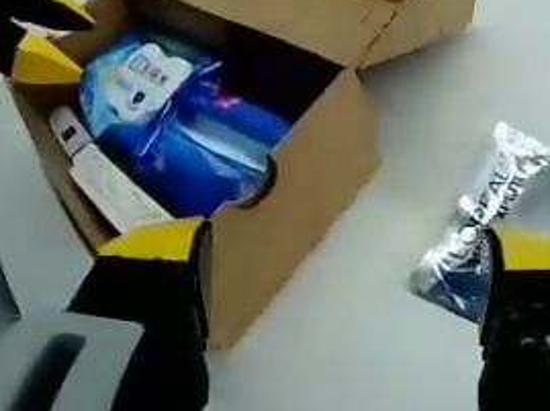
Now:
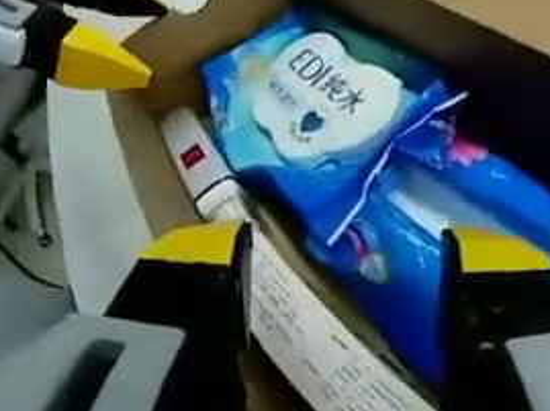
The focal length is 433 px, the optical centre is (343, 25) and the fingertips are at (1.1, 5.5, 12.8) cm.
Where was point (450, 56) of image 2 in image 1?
[213, 41]
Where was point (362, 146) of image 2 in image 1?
[164, 104]
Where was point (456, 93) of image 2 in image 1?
[215, 62]
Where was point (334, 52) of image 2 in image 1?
[155, 53]
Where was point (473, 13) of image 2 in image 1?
[224, 14]
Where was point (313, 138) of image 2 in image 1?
[140, 106]
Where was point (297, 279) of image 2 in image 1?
[122, 174]
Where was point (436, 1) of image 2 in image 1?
[206, 9]
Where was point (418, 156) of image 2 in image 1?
[190, 101]
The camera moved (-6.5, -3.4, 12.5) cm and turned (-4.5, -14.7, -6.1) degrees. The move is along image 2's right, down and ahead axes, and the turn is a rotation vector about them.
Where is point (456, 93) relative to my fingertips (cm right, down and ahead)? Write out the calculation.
Same point in image 1: (215, 62)
Lens distortion: small
Corrected for the turn = (215, 62) rotated by (4.5, 14.7, 6.1) degrees = (328, 20)
Parallax in x = 328 - 456 = -128 px
Pixels from centre = 328 - 343 = -15 px
Depth = (focal length * move right - pixels from centre * move ahead) / parallax = (433 * (-6.5) - (-15) * 12.5) / (-128) = (-2814.5 - (-187.5)) / (-128) = -2627 / (-128) = 20.5 cm
Right of the camera ≈ 5.6 cm
Down from the camera ≈ 3.3 cm
From the fingertips = (right, down, depth) - fingertips = (5.6, 3.3, 20.5) - (1.1, 5.5, 12.8) = (4.5, -2.2, 7.7) cm
Between the fingers? no
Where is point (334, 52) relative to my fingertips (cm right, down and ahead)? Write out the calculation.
Same point in image 1: (155, 53)
Lens distortion: too large to triangulate
Depth ≈ 26.8 cm
Right of the camera = (x - centre x) * depth / focal length = (334 - 343) * 26.8 / 433 = -0.6 cm
Down from the camera = (y - centre y) * depth / focal length = (52 - 25) * 26.8 / 433 = 1.7 cm
From the fingertips = (right, down, depth) - fingertips = (-0.6, 1.7, 26.8) - (1.1, 5.5, 12.8) = (-1.7, -3.8, 14.0) cm
Between the fingers? no
